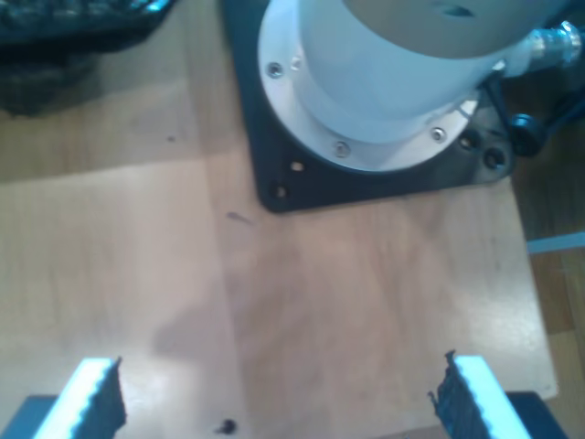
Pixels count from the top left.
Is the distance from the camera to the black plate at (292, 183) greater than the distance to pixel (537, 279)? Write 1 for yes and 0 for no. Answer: 0
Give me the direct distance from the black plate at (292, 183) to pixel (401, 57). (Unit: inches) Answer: ~4.8 inches.
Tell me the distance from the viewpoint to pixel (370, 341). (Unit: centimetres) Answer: ~29.8 centimetres.
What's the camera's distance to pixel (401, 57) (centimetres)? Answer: ~18.8 centimetres.
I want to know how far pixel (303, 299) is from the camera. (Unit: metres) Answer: ~0.296 metres.
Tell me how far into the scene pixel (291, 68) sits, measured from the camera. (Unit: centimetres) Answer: ~29.3 centimetres.
